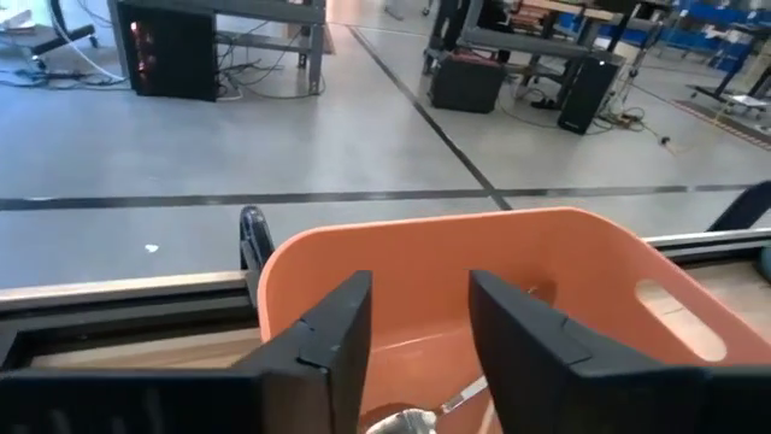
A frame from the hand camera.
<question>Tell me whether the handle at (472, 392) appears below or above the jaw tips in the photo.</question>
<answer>Below</answer>
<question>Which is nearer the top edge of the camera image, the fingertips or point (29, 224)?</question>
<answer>Point (29, 224)</answer>
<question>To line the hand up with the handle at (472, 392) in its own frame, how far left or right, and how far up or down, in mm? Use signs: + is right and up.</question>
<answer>(33, -97)</answer>
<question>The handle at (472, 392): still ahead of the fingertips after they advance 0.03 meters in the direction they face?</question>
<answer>Yes</answer>
